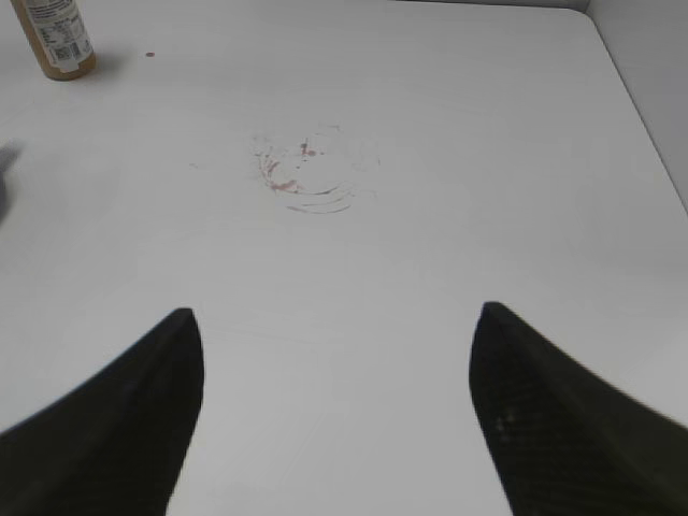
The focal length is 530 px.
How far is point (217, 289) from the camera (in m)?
0.36
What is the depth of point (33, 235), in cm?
38.9
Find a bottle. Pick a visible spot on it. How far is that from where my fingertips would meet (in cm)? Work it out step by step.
Where the fingertips would meet: pixel (341, 349), depth ≈ 12.1 cm
Bottle: pixel (51, 22), depth ≈ 46.7 cm
Ahead = object depth - fingertip depth = 46.7 - 12.1 = 34.6 cm
Right of the fingertips ≈ -25.8 cm
Down from the fingertips ≈ -21.6 cm
Straight-line distance = √(ahead² + right² + down²) = √(34.6² + (-25.8)² + (-21.6)²) = 48.3 cm
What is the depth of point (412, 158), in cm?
45.5
